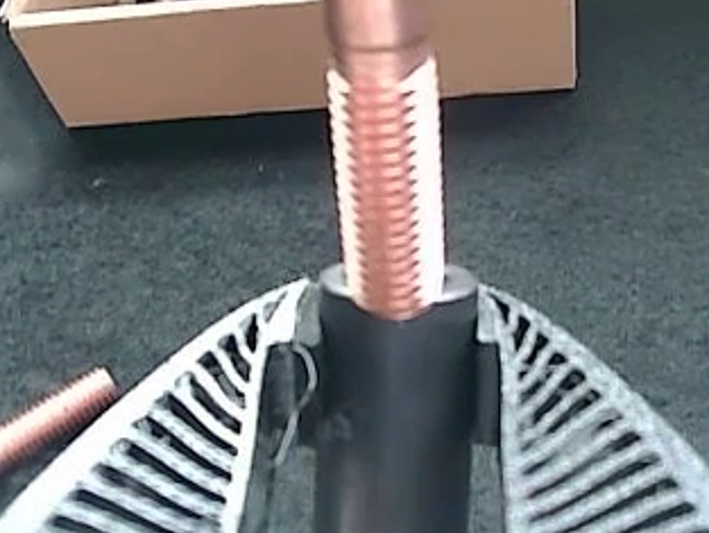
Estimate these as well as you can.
Of the spot at pixel column 676, row 413 and the spot at pixel column 431, row 402, the more distant from the viewpoint is the spot at pixel column 676, row 413.
distance from the spot at pixel column 676, row 366 to the spot at pixel column 608, row 141 is roughly 7.4 centimeters
In the real scene, the spot at pixel column 16, row 348 and the spot at pixel column 127, row 82 are separated by 7.7 centimeters, point to point.
